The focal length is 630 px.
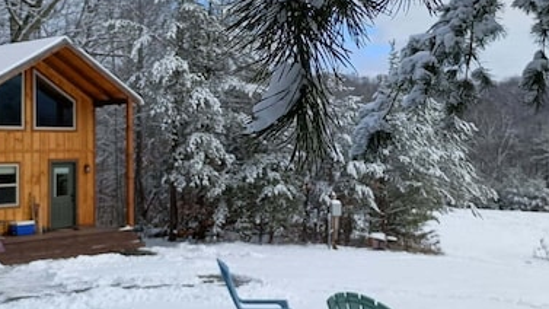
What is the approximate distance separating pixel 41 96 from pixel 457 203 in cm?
911

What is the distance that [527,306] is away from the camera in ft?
23.5

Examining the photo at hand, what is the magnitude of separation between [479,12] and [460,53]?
9.0 inches

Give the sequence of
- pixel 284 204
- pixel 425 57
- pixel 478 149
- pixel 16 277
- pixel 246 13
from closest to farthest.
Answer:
pixel 246 13 < pixel 425 57 < pixel 16 277 < pixel 284 204 < pixel 478 149

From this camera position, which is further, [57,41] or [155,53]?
[155,53]

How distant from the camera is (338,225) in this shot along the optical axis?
1330cm

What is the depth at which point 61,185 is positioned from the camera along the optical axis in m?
12.2

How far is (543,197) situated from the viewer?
2436 centimetres

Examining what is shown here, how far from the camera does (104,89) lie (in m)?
12.5

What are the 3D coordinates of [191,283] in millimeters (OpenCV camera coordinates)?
(-1100, 1708, 8414)

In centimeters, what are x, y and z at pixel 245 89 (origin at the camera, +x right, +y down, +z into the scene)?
(-56, -124, 1198)

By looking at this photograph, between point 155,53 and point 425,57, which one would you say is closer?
point 425,57

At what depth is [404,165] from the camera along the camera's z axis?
44.1 feet

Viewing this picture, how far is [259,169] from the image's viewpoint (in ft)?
41.3

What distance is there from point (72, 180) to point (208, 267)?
4.10 m

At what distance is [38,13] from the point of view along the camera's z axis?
16461 mm

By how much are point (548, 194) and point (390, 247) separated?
1348cm

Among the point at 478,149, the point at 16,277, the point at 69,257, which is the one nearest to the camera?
the point at 16,277

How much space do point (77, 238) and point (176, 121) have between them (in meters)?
3.07

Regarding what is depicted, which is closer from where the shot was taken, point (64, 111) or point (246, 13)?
point (246, 13)

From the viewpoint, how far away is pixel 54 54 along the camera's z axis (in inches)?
464

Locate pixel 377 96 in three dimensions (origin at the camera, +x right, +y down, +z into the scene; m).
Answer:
(0.55, -0.31, 3.34)

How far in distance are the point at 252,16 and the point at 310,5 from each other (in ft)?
0.45
